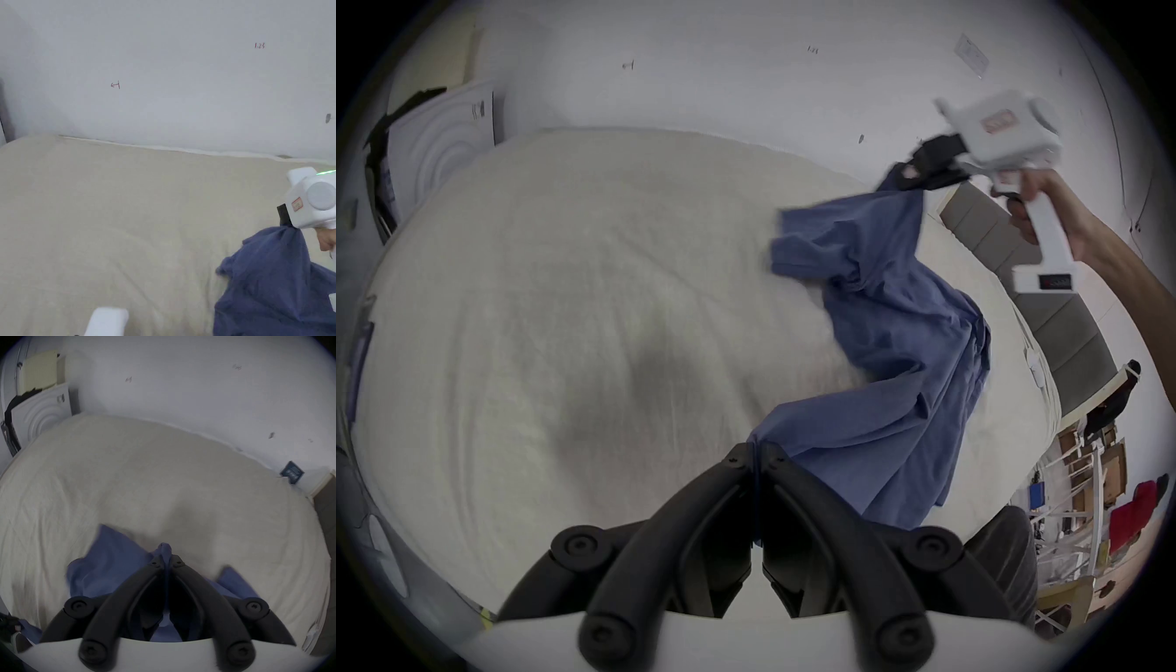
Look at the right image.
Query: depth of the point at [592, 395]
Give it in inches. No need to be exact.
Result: 6 inches
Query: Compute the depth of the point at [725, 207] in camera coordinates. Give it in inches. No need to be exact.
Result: 14 inches
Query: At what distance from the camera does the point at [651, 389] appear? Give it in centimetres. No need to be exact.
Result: 18 centimetres
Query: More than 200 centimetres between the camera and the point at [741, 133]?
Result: no
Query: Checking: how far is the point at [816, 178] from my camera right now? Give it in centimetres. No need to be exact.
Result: 63 centimetres
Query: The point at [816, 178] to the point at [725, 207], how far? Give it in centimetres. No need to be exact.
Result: 46 centimetres
